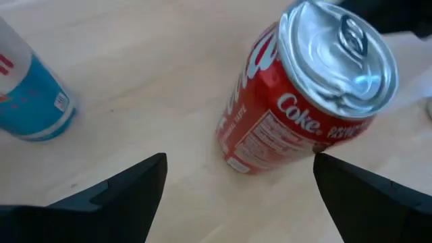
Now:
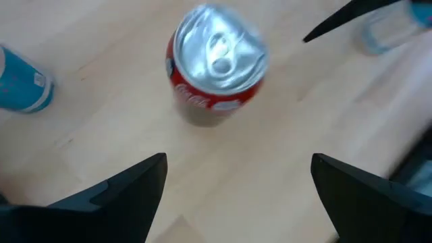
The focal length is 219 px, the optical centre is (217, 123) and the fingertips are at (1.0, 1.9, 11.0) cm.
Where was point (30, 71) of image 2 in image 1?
[54, 88]
